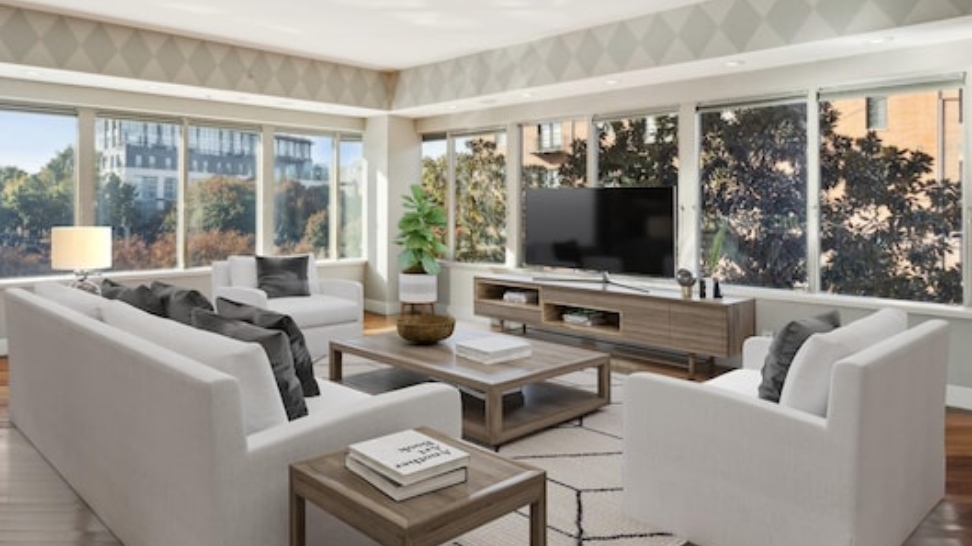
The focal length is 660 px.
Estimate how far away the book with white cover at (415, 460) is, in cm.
181.6
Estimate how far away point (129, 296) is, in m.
3.185
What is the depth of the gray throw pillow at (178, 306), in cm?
298.4
